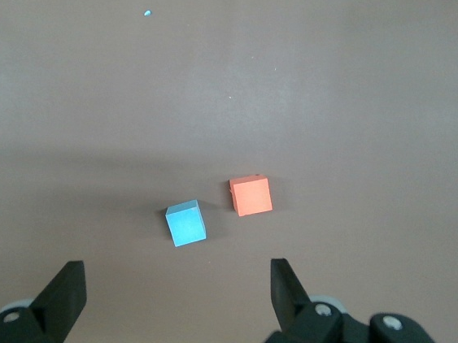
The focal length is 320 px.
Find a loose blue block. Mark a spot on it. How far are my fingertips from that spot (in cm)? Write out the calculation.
Where the fingertips would meet: pixel (178, 263), depth ≈ 16.4 cm
Loose blue block: pixel (187, 223), depth ≈ 56.3 cm
Ahead = object depth − fingertip depth = 56.3 − 16.4 = 39.9 cm
Right of the fingertips ≈ -1.1 cm
Down from the fingertips ≈ 7.4 cm
Straight-line distance = √(ahead² + right² + down²) = √(39.9² + (-1.1)² + 7.4²) = 40.6 cm
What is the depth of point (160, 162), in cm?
61.0
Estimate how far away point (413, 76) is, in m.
0.606
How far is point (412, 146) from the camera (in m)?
0.616
